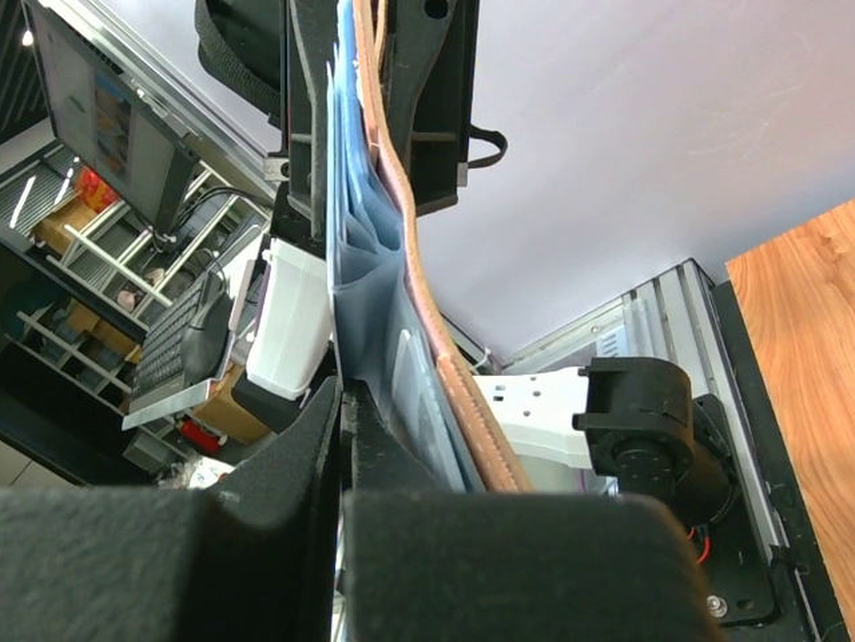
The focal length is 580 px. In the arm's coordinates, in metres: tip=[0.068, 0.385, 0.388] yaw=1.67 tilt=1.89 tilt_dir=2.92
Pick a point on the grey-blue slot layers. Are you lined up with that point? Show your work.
Grey-blue slot layers: at (364, 286)
Where the gripper would land if lowered vertically: below the picture
Error right in the picture: about 0.028 m
Error up in the picture: about -0.017 m (measured in the arm's xy plane; from this camera angle, the point appears above the landing spot)
Picture right, in the arm's axes = (cos(yaw), sin(yaw)) = (cos(1.67), sin(1.67)) = (-0.099, 0.995)
Picture up, in the arm's axes = (-sin(yaw), cos(yaw)) = (-0.995, -0.099)
Move = error right * picture right + error up * picture up = 0.028 * (-0.099, 0.995) + (-0.017) * (-0.995, -0.099) = (0.014, 0.030) m
New position = tip + move = (0.068, 0.385) + (0.014, 0.030) = (0.082, 0.415) m
Distance to move = sqrt(0.014^2 + 0.030^2) = 0.033 m
Lined up (within 0.02 m)? 0.033 >= 0.02, so no
